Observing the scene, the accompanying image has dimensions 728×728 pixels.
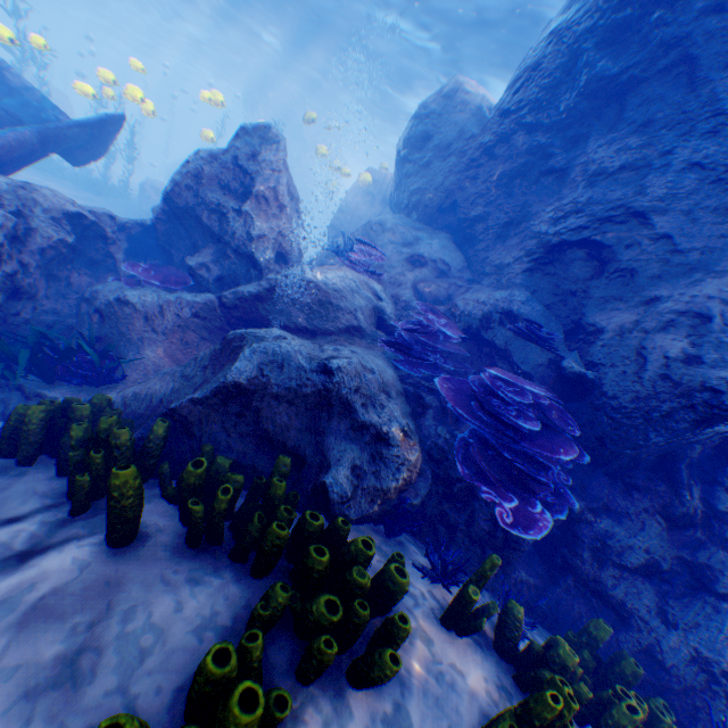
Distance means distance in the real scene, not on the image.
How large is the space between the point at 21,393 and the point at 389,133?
37766 millimetres

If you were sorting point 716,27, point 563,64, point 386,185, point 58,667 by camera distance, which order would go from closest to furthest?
point 58,667, point 716,27, point 563,64, point 386,185

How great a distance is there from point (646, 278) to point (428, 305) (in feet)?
10.3

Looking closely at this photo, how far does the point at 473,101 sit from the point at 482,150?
1953mm

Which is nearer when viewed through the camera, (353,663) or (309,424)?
(353,663)

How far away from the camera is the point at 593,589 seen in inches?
176

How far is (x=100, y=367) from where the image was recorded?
517cm

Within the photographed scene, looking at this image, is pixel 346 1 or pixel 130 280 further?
pixel 346 1

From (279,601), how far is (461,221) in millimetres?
8675

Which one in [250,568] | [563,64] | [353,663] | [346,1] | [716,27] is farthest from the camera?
[346,1]

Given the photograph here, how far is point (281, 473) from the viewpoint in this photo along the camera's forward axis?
126 inches

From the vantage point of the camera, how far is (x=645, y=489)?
4543 mm

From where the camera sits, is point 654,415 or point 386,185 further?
point 386,185

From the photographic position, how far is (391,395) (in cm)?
486

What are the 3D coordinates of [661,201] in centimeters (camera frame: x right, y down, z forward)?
(432, -236, 529)

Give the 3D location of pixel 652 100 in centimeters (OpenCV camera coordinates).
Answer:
(443, -405, 560)

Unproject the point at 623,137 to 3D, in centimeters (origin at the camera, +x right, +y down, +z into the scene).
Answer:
(421, -368, 590)

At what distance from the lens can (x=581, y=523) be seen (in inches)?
181

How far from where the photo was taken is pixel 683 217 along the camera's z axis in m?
5.12

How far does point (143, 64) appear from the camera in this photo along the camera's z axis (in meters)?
56.1

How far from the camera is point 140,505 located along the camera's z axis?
2553mm

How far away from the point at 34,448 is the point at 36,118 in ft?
29.4

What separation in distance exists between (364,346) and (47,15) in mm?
80337
